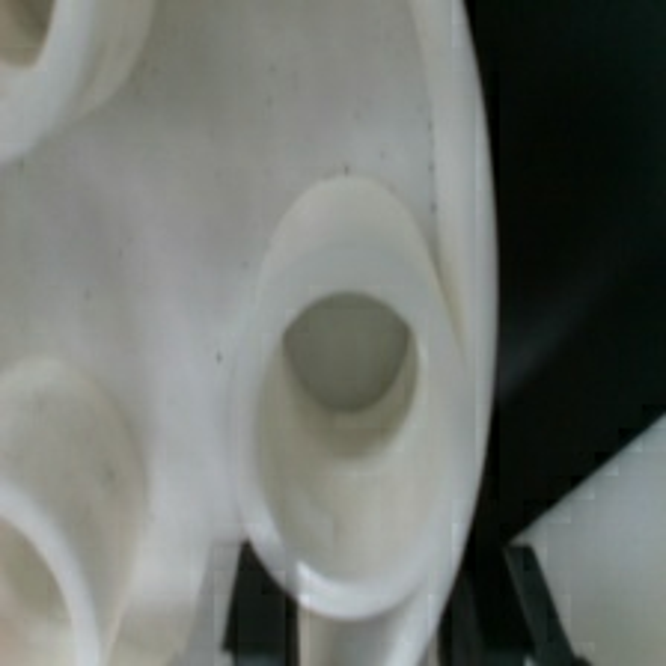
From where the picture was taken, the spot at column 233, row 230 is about 9.0 centimeters away.
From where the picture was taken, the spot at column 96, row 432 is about 9.6 centimeters away.
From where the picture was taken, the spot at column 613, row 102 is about 8.2 centimeters away.
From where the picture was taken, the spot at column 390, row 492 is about 9.2 centimeters away.
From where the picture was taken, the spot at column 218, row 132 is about 8.6 centimeters away.
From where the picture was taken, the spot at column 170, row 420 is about 10.0 centimeters away.
